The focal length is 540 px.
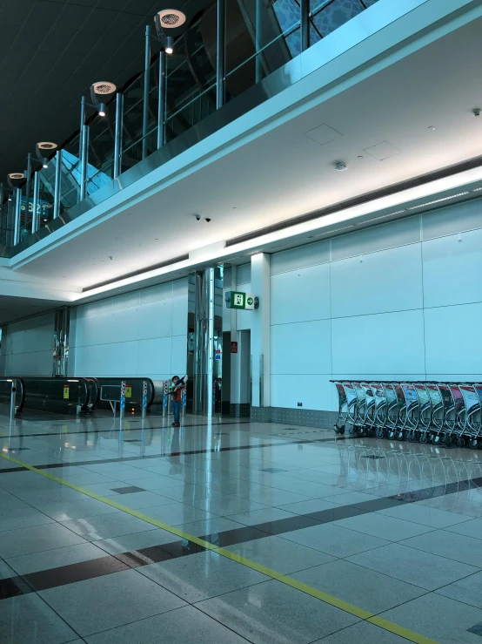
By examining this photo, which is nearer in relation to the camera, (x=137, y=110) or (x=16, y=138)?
(x=137, y=110)

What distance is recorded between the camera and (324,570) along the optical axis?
3.63 meters

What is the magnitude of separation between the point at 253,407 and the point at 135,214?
637cm

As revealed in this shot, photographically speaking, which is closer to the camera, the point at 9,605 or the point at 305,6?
the point at 9,605

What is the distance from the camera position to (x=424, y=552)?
4.04m

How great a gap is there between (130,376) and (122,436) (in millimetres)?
11877

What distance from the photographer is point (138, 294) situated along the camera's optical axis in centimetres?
2338

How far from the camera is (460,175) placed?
34.1 ft

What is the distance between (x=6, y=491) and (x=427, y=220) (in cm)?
987

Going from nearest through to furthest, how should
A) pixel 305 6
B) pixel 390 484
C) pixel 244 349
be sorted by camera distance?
pixel 390 484 → pixel 305 6 → pixel 244 349

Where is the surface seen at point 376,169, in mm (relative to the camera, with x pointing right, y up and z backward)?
(2750, 3095, -10930)

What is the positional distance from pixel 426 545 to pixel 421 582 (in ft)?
2.77

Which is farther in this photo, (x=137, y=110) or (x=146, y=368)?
(x=146, y=368)

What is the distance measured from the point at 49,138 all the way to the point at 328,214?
616 inches

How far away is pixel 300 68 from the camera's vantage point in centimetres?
851

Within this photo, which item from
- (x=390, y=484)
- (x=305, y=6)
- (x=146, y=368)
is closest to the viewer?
(x=390, y=484)

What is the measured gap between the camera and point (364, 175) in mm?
11266

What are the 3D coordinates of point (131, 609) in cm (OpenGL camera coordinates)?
(-61, -159, -298)

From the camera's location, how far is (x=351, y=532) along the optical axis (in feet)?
14.9

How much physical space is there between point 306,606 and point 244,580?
0.51 m

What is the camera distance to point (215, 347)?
17.5m

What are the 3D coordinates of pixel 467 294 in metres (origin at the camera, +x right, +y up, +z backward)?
(4.64, 0.57, -11.01)

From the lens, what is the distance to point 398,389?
444 inches
